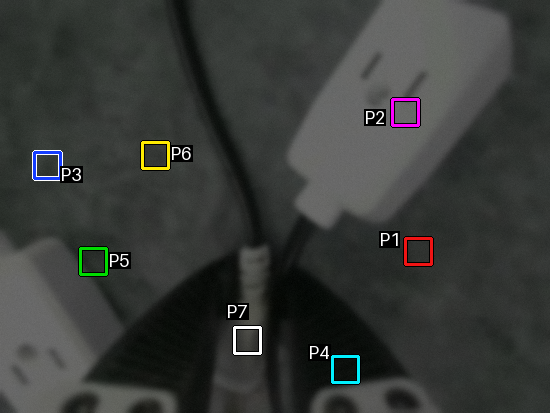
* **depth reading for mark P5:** 11.7 centimetres
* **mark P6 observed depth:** 11.0 centimetres
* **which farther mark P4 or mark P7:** mark P7
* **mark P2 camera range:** 8.4 centimetres
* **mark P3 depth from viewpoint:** 11.0 centimetres
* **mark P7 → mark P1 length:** 5.9 centimetres
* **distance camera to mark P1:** 12.1 centimetres
